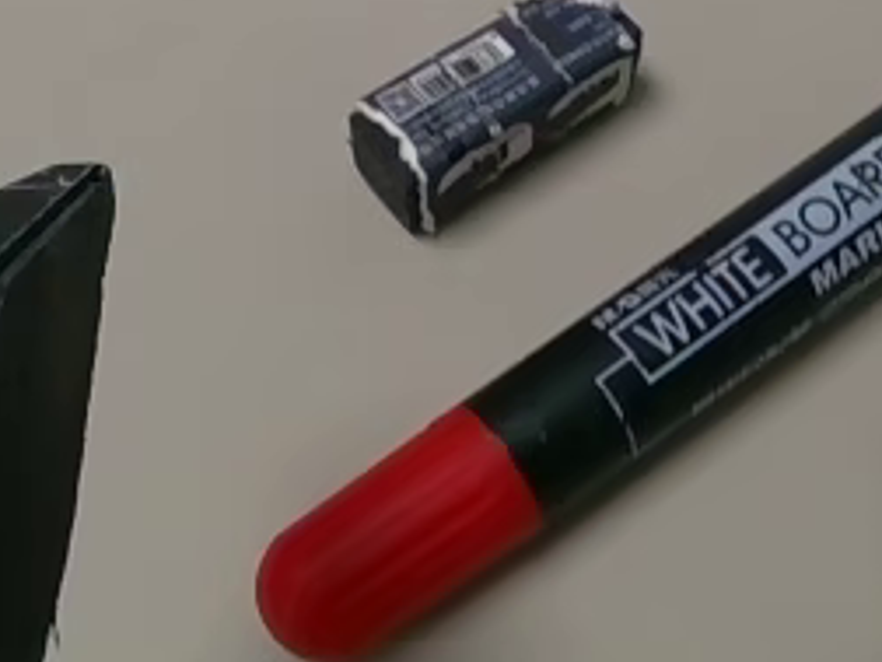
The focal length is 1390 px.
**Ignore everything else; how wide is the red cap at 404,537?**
0.016 metres.

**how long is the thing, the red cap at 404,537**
0.033 metres.

